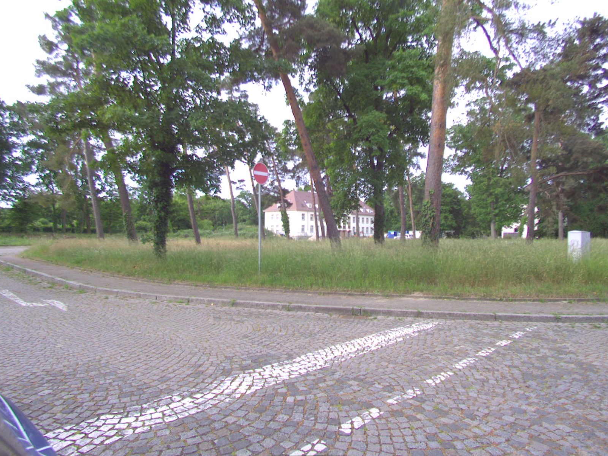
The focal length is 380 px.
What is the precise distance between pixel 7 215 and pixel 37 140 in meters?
16.4

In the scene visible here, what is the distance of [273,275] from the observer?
10.2m

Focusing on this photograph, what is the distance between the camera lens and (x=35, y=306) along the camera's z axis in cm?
793

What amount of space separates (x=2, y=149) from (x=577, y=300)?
274ft

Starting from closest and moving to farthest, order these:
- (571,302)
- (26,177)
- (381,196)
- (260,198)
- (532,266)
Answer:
(571,302) < (532,266) < (381,196) < (260,198) < (26,177)

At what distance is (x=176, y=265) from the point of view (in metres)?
11.9

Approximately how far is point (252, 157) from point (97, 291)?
640 centimetres

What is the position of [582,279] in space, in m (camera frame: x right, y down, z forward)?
(6.68, 1.21, 8.92)

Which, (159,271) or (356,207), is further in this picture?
(356,207)

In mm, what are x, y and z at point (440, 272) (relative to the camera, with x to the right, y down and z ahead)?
(3364, 1068, 9231)

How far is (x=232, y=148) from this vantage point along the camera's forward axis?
47.1ft

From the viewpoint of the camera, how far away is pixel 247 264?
10882mm

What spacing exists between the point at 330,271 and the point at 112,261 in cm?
928

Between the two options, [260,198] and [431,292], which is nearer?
[431,292]

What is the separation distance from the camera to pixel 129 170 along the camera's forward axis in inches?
593

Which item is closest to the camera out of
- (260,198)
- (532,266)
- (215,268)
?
(532,266)

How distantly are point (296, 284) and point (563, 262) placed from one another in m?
6.96

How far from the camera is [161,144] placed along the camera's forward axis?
13.7m

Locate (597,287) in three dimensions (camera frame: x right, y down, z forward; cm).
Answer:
(703, 138, 889)

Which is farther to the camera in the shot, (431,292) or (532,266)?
(532,266)

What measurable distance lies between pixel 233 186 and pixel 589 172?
4397 cm

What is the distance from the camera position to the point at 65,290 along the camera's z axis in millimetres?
10938

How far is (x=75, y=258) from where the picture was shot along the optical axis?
53.0 feet
